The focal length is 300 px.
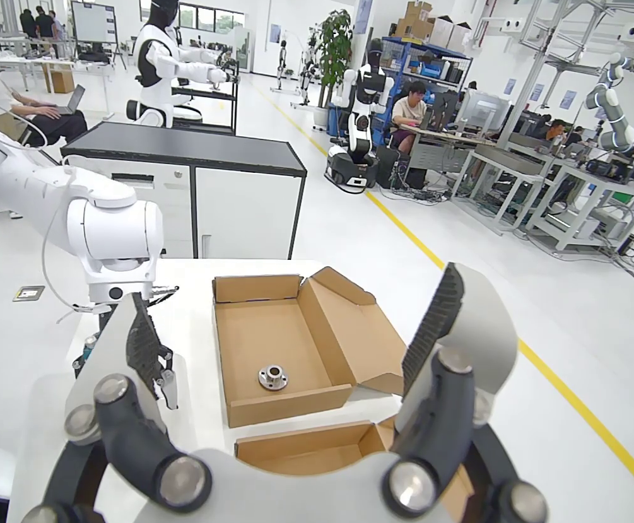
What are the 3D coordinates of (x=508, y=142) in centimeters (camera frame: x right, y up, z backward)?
(252.8, 159.1, -415.5)

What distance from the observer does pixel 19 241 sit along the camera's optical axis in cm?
185.7

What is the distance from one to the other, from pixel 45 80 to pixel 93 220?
5736 mm

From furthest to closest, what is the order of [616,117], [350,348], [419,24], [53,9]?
[53,9], [419,24], [616,117], [350,348]

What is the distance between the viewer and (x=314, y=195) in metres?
3.240

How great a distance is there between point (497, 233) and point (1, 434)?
4184 millimetres

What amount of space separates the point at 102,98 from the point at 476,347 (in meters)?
5.497

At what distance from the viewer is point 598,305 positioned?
8.625 ft

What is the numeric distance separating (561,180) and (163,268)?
4.212m

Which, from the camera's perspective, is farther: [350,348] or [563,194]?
[563,194]

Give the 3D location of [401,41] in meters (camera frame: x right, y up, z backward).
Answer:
(0.977, 2.602, -3.673)

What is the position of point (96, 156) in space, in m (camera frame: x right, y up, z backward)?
(-0.654, 0.311, -0.865)

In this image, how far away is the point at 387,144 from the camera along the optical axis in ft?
13.074

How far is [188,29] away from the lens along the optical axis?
18.010 feet

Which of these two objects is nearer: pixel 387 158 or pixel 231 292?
pixel 231 292

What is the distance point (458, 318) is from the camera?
0.084 meters

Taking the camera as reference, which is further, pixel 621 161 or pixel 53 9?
pixel 53 9

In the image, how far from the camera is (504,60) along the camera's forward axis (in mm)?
4953

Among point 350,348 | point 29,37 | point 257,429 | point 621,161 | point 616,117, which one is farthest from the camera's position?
point 29,37

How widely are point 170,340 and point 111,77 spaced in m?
5.666

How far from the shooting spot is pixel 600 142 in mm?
3056

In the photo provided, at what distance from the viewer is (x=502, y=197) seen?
4084 mm

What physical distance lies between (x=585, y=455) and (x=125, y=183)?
2250mm
